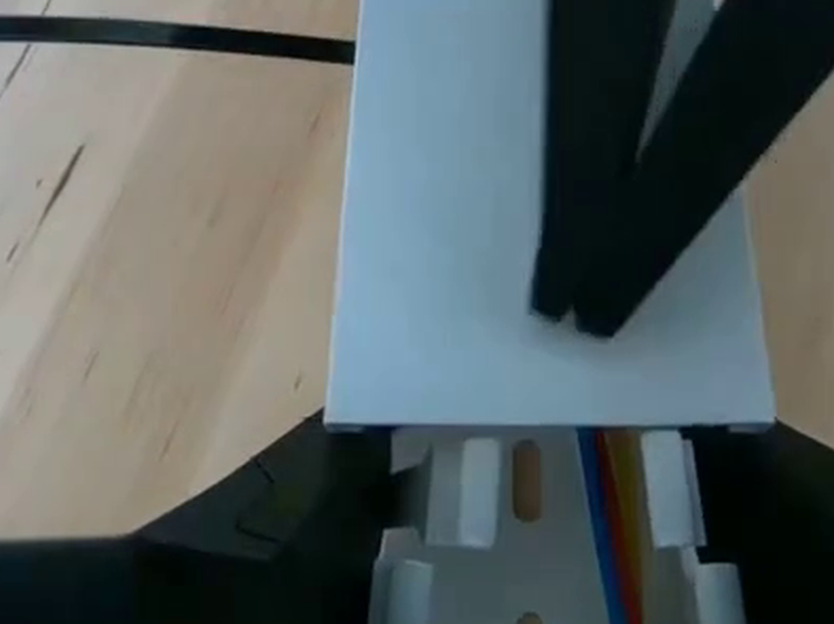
sideways offset the flat white lid at pixel (494, 227) vs gripper
[cm] Reply in plain English.
For the fingers to line up with the flat white lid at pixel (494, 227), the hand should shift 0.8 centimeters left.
Compute the up-down displacement of the flat white lid at pixel (494, 227) from the gripper's pointing axis in the tool frame. [cm] Reply in plain English.
On the wrist cam picture, the flat white lid at pixel (494, 227) is away from where the fingers aim, vertically, by 3.3 centimeters up.
